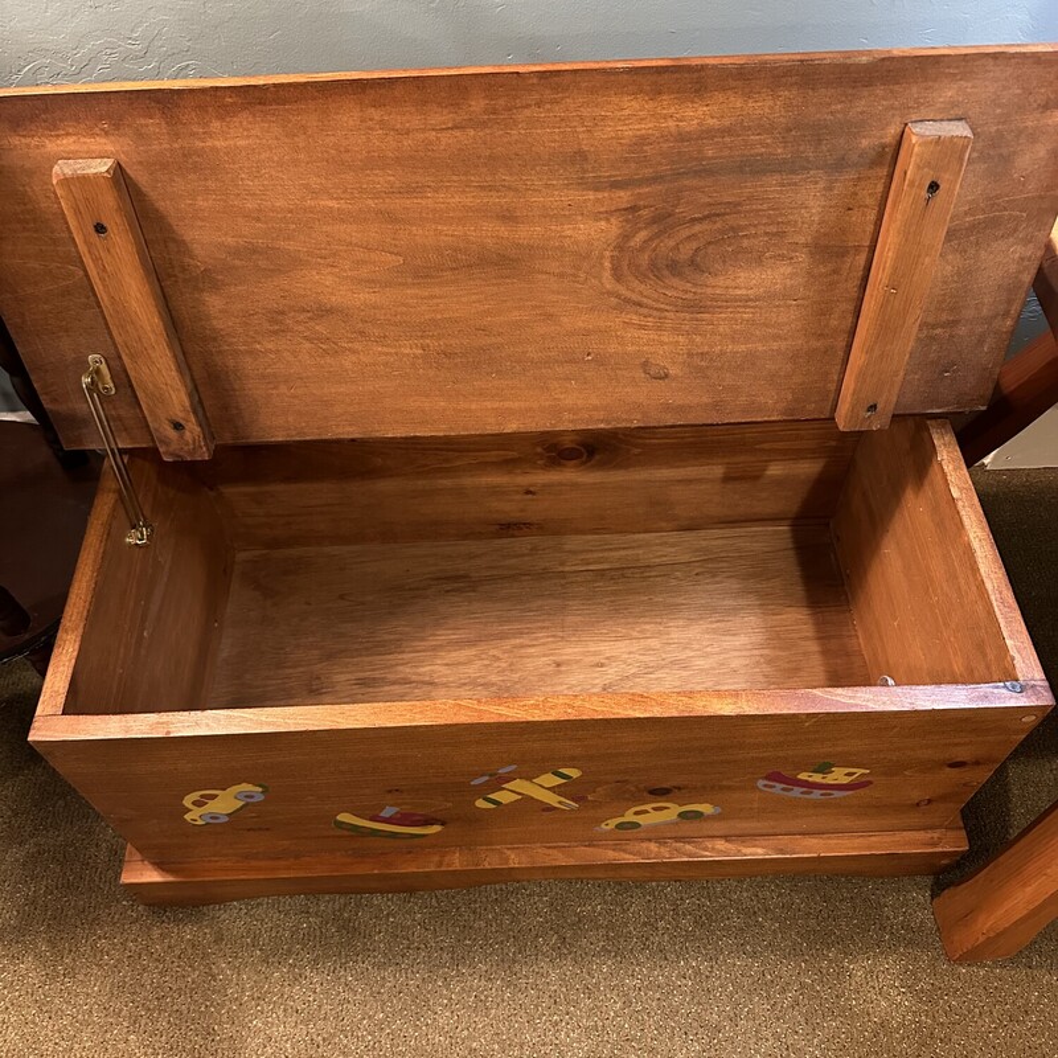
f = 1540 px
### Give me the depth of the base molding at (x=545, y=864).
Around 1.56 m

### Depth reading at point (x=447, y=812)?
Around 1.48 m

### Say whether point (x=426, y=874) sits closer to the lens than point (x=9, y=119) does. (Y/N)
N

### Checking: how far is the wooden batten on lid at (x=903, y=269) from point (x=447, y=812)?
Around 0.66 m

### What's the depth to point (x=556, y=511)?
Around 1.75 m

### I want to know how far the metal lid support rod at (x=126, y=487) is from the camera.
Around 1.47 m

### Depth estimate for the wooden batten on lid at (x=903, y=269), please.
Around 1.32 m

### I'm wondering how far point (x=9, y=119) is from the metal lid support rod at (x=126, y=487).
Around 0.37 m

